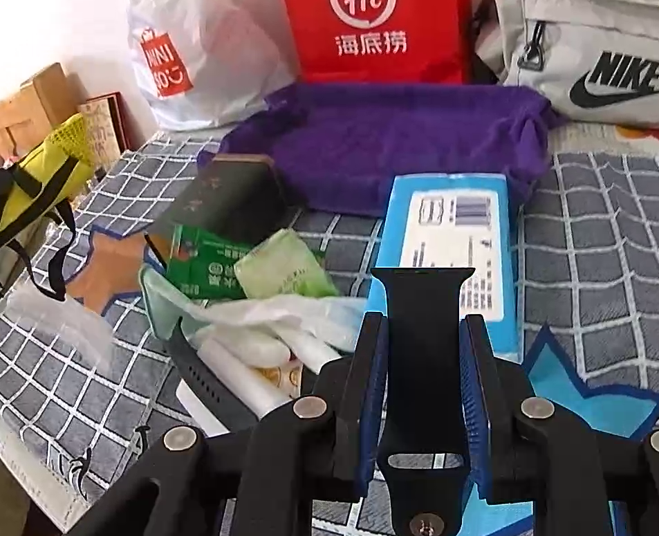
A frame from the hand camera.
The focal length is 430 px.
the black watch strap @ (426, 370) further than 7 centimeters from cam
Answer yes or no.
Yes
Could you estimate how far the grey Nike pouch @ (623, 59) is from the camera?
The grey Nike pouch @ (623, 59) sits about 34.7 centimeters away.
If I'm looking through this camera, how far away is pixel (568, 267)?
Close to 29.6 centimeters.
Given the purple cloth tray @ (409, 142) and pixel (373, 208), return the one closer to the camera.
Pixel (373, 208), I think.
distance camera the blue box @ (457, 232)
It's roughly 27.4 centimeters from the lens.
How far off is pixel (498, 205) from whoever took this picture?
I'd say 28.2 centimeters.
